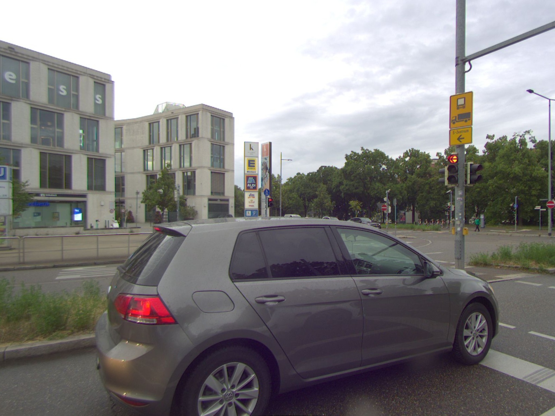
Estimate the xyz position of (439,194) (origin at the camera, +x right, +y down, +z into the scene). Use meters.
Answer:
(27.11, -2.16, 55.77)

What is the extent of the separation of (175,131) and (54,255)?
4131 centimetres

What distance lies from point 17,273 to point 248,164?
30.6 meters

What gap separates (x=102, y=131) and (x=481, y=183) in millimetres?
51776

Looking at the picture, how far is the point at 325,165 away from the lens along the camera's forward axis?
73.8 metres

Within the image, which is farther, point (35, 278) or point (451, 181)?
point (451, 181)

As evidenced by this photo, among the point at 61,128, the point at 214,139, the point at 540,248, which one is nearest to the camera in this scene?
the point at 540,248

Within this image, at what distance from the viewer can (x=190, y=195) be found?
49.7 metres

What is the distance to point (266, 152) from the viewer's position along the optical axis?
130 ft

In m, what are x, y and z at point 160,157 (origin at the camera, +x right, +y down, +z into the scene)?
(-18.15, -7.49, 54.01)

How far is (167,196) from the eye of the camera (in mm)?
21958

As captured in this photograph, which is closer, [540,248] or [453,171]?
[540,248]

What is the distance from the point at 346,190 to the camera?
7326cm

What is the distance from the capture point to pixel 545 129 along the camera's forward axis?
2787 cm

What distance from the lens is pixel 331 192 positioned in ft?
223

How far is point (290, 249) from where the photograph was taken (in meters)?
3.44

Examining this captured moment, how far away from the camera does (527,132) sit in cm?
4713

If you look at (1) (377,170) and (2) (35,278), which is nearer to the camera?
(2) (35,278)

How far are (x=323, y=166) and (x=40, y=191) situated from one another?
50.1 m

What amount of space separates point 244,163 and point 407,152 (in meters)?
46.7

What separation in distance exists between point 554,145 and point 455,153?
515 inches

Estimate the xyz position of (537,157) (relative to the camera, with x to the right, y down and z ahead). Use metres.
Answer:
(40.84, -7.68, 51.80)

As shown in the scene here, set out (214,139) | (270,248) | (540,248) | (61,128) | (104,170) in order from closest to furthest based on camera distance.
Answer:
(270,248) < (540,248) < (61,128) < (104,170) < (214,139)
